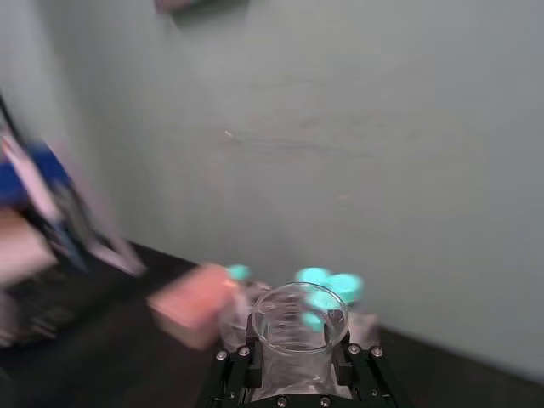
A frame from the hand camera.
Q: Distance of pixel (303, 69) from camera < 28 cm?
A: no
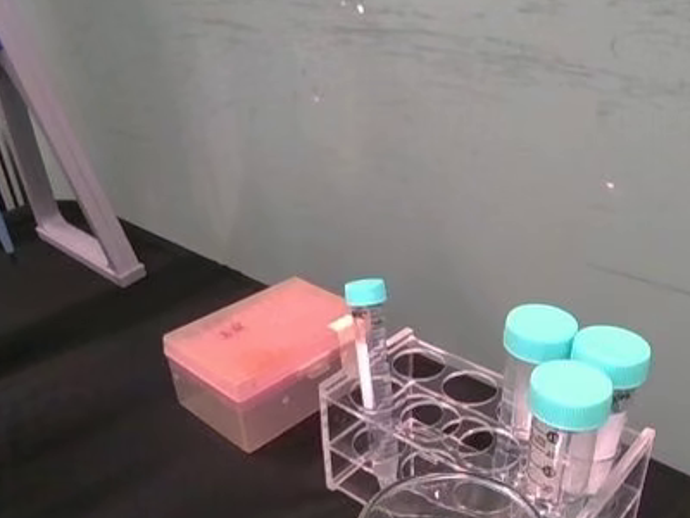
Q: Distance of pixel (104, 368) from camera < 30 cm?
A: no
